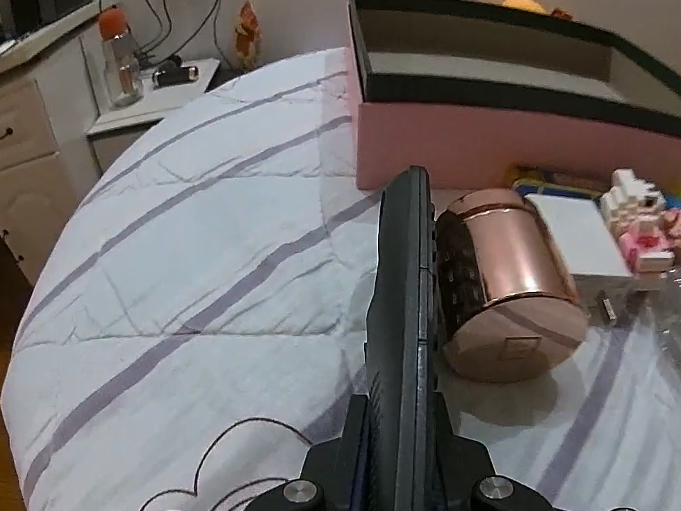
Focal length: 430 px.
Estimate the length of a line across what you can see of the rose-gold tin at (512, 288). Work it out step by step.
True size ~ 6.5 cm
Endpoints: (509, 189), (515, 382)
Apparent size = sqrt((515 - 509)**2 + (382 - 189)**2) = 193 px
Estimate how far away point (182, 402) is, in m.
0.122
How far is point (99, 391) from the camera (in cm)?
12.0
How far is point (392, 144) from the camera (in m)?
0.189
